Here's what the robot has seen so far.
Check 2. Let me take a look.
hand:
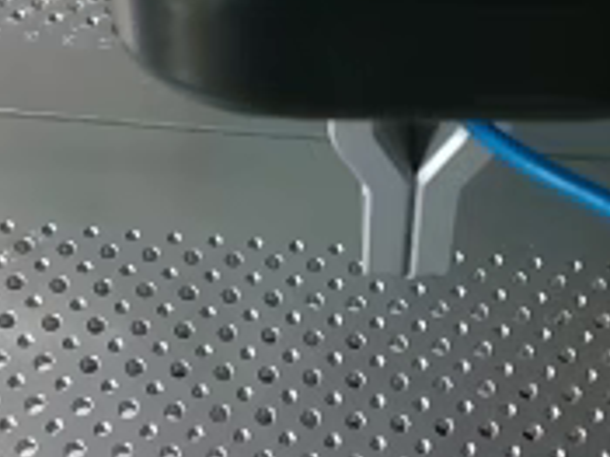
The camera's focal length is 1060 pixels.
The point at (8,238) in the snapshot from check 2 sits 511 mm from the camera.
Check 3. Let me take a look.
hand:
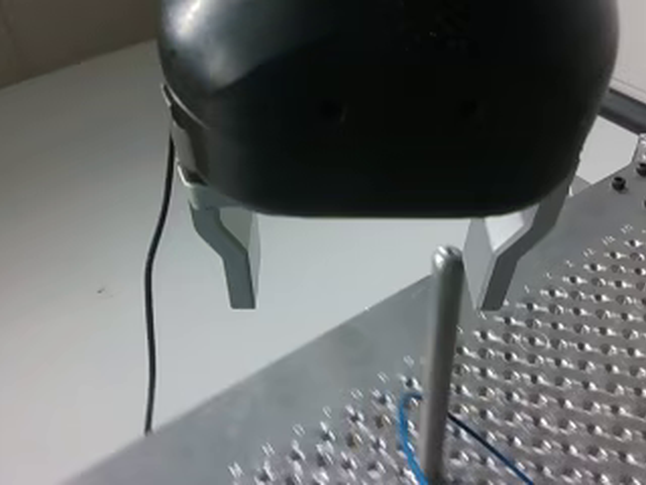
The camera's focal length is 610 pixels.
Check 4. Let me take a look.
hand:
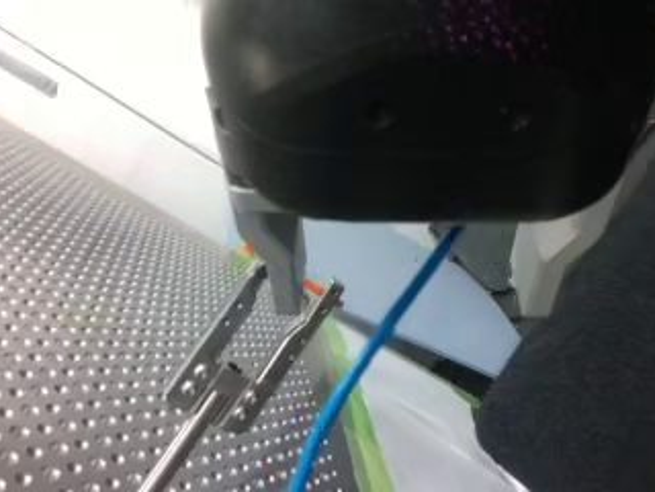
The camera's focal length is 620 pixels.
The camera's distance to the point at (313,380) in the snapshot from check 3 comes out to 366 mm.
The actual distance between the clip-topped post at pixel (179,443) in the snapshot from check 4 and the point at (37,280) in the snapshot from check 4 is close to 298 mm.
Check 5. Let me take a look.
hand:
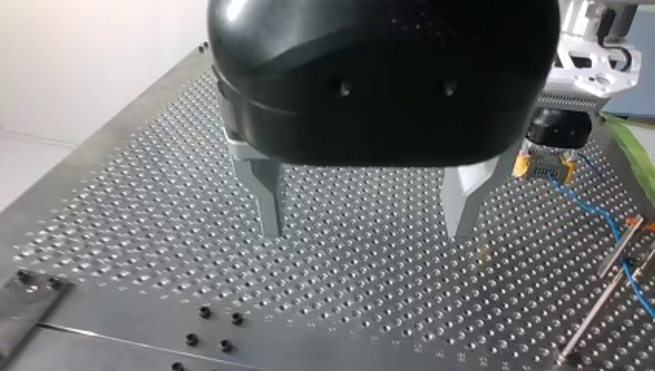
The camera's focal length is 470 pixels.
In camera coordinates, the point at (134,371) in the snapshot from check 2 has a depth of 484 mm.
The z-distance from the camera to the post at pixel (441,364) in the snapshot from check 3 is 245 mm.
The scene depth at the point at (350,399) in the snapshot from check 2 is 477 mm.
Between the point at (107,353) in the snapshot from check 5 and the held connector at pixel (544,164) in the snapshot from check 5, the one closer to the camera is the point at (107,353) in the snapshot from check 5.
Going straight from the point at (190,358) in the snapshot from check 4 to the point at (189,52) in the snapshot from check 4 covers 1120 mm.
